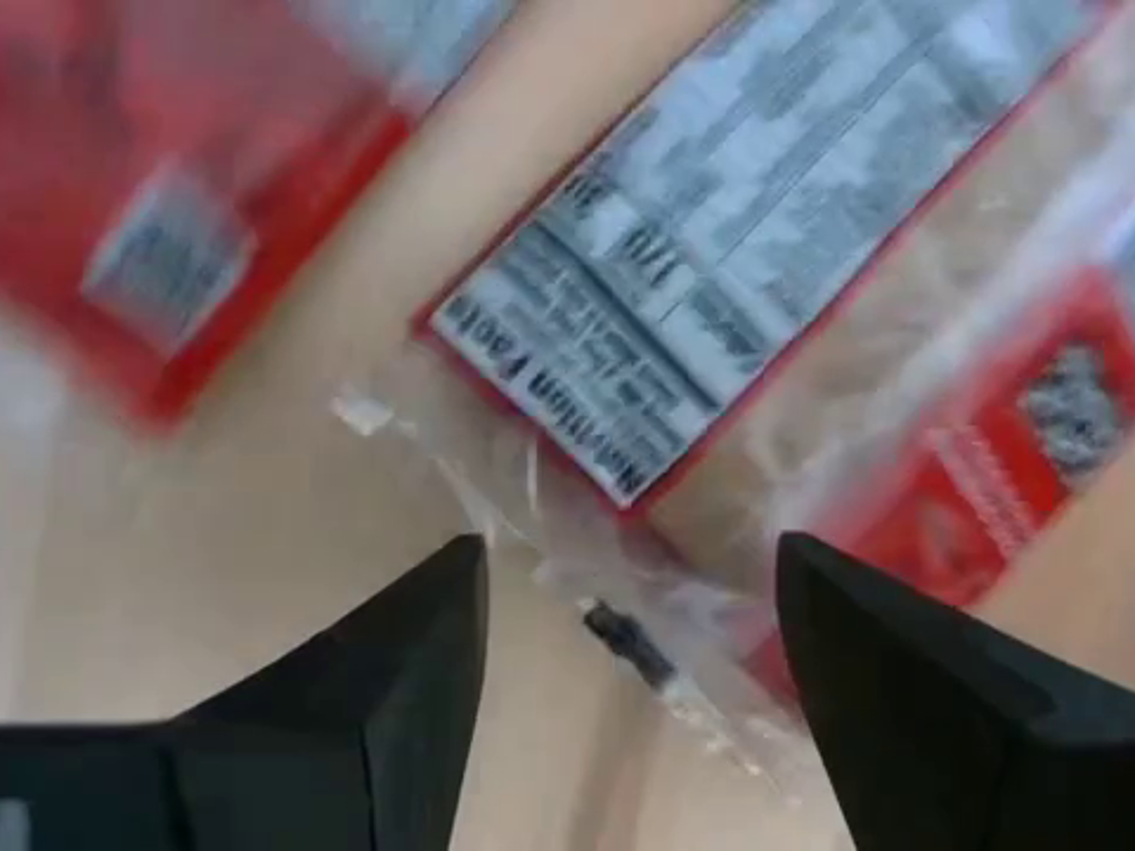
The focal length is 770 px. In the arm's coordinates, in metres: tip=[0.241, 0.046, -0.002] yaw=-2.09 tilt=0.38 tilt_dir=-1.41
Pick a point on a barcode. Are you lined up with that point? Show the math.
Barcode: pixel (178, 249)
Going straight down, the gripper lands at: (635, 557)
Offset right in the picture ≈ -0.058 m
Offset up in the picture ≈ 0.042 m
Picture right, in the arm's axes = (cos(yaw), sin(yaw)) = (cos(-2.09), sin(-2.09)) = (-0.496, -0.868)
Picture up, in the arm's axes = (-sin(yaw), cos(yaw)) = (0.868, -0.496)
Move = offset right · picture right + offset up · picture up = -0.058 · (-0.496, -0.868) + 0.042 · (0.868, -0.496) = (0.065, 0.030) m
New position = tip + move = (0.241, 0.046) + (0.065, 0.030) = (0.306, 0.076) m
Length of the move = √(0.065² + 0.030²) = 0.072 m
Lined up (within 0.02 m)? 0.072 ≥ 0.02, so no
